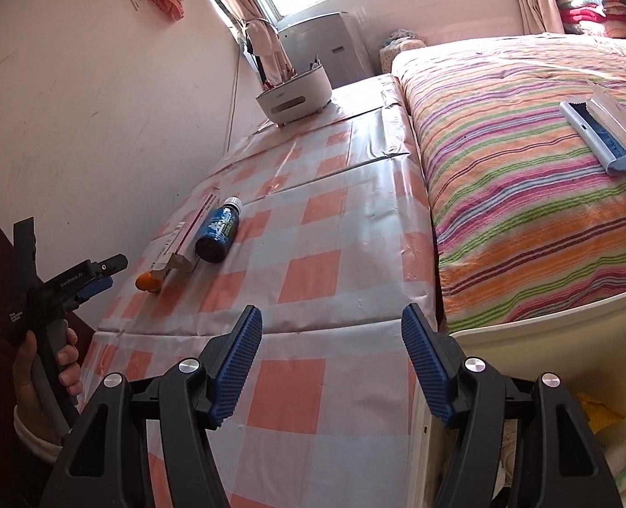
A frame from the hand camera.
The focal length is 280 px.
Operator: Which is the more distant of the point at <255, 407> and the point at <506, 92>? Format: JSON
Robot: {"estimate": "point at <506, 92>"}
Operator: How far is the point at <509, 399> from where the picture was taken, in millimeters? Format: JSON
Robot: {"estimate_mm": 58}
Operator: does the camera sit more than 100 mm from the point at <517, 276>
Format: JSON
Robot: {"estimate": true}
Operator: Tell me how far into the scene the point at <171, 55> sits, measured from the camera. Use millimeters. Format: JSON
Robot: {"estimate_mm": 834}
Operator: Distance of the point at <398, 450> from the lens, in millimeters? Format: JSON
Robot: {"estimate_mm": 120}
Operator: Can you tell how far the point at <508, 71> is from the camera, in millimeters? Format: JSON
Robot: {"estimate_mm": 398}
